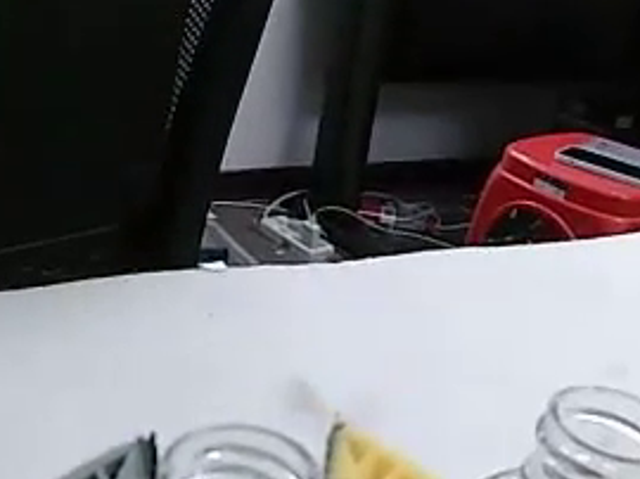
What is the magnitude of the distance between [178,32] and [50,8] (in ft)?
0.238

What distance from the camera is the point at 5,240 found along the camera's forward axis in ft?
1.832

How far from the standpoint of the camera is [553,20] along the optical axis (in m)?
2.168

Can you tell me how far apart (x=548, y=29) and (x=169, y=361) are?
6.409 feet

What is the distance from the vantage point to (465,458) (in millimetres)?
330

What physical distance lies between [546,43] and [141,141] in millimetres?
1758

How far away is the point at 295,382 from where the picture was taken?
35.2cm

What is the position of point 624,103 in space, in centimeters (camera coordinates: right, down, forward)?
(61.2, -27.4, 218.2)

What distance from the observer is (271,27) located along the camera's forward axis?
2.060 m

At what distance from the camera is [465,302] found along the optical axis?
1.390 ft

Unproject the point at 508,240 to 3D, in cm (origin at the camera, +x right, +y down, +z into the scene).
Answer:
(28.6, 0.2, 163.5)

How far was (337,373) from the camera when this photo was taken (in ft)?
1.189

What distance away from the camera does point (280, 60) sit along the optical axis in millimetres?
2097

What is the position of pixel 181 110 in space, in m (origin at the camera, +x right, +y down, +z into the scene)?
(-0.074, -0.069, 0.568)

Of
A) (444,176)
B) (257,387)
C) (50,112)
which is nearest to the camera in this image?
(257,387)

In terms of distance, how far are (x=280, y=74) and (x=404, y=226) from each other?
1.269ft

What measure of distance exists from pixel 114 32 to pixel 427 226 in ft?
5.463

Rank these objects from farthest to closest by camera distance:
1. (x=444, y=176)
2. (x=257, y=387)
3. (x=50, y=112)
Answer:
1. (x=444, y=176)
2. (x=50, y=112)
3. (x=257, y=387)

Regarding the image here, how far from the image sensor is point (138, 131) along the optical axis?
1.838 ft

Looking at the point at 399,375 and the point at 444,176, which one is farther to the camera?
the point at 444,176

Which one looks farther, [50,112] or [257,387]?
[50,112]

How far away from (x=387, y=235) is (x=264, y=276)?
166.3cm
